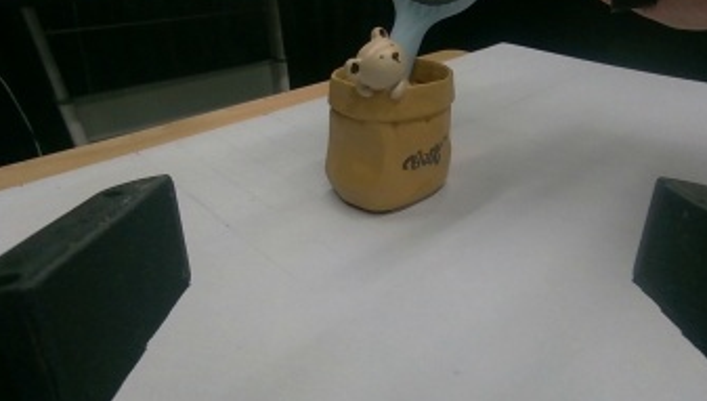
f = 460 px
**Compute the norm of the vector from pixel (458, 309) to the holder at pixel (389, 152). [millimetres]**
100

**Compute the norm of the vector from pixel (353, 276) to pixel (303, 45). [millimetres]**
1852

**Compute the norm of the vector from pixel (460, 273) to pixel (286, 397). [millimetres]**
107

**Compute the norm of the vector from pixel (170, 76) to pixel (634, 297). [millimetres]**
1790

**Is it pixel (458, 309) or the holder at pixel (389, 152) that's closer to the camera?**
pixel (458, 309)

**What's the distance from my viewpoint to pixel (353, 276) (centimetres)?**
23.6

